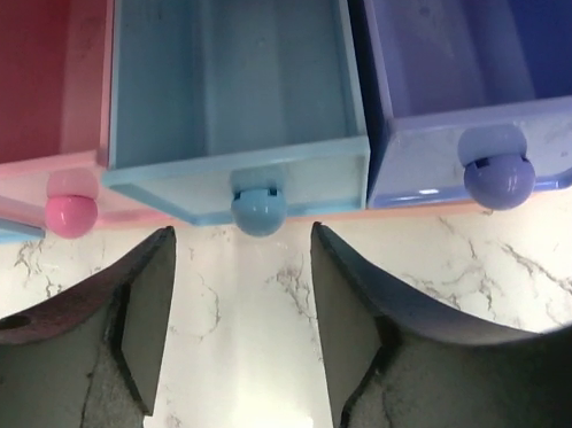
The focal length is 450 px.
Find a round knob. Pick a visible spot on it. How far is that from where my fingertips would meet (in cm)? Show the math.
Where the fingertips would meet: at (241, 238), depth ≈ 14.9 cm
Round knob: at (259, 209), depth ≈ 14.3 cm
Forward = object depth - fingertip depth = 14.3 - 14.9 = -0.6 cm
Right of the fingertips ≈ 0.6 cm
Down from the fingertips ≈ -1.0 cm
Straight-line distance = √(forward² + right² + down²) = √((-0.6)² + 0.6² + (-1.0)²) = 1.3 cm
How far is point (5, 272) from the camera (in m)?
0.25
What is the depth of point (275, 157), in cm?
12.7
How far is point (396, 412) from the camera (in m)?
0.07
